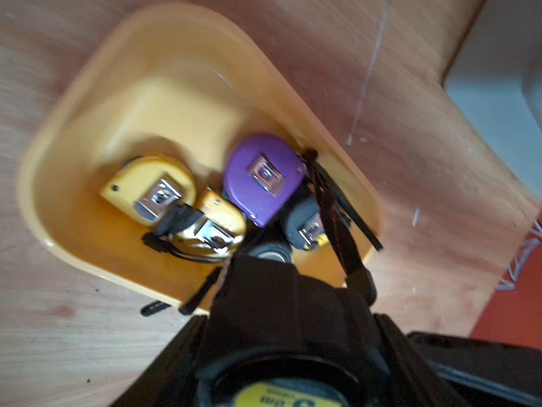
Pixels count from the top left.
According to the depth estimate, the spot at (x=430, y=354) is 10.7 cm from the camera.
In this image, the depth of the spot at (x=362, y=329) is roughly 7.2 cm.
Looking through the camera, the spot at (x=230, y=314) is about 7.1 cm away.
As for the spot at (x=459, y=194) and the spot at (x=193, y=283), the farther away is the spot at (x=459, y=194).
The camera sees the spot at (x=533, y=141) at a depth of 24.6 cm.
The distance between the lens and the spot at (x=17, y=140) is 16.9 cm.
